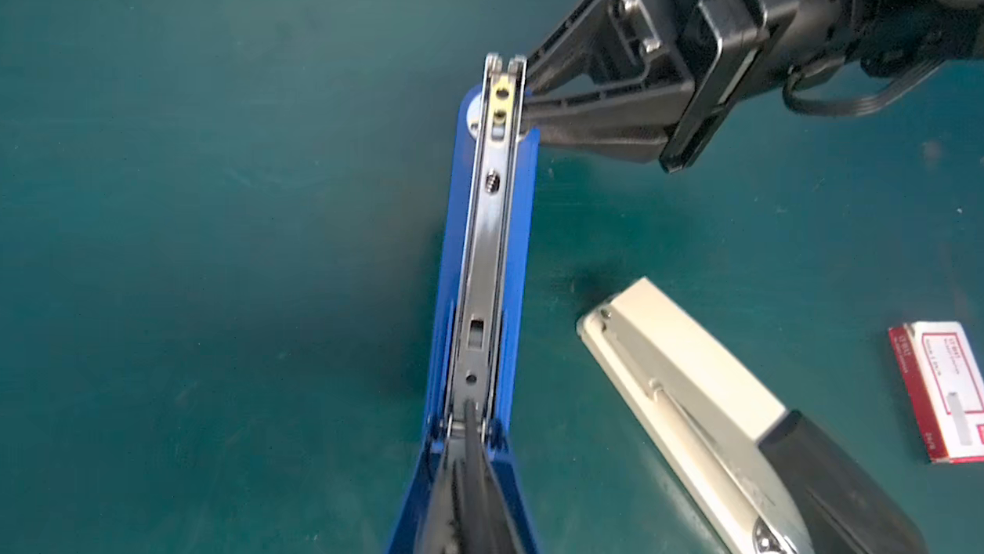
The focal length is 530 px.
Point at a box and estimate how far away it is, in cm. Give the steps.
Location: (960, 429)
Edge pixels: (913, 407), (982, 381)
Apparent size = sqrt((982 - 913)^2 + (407 - 381)^2) = 74 px
Real size: about 4.1 cm
Depth = focal length * real size / apparent size = 530 * 4.1 / 74 = 29.4 cm
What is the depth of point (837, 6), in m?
0.196
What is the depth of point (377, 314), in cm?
25.2
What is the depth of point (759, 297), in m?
0.290
